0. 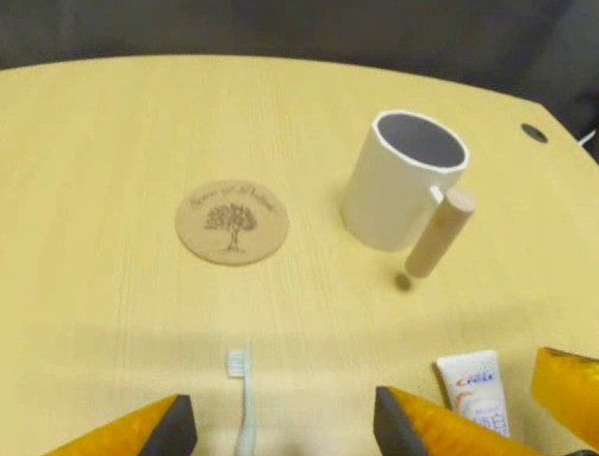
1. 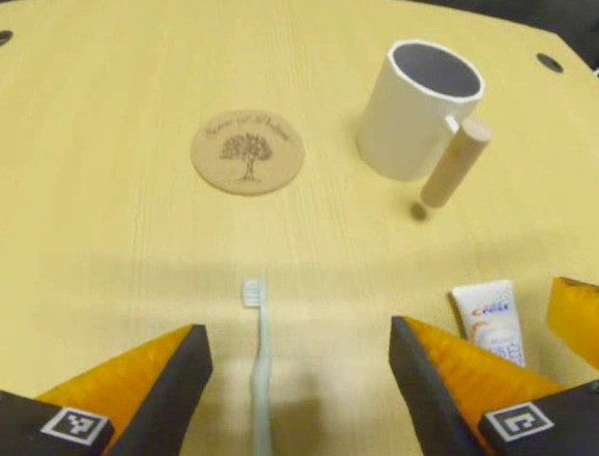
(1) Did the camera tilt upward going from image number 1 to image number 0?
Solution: Yes
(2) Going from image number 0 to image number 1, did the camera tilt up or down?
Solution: Down
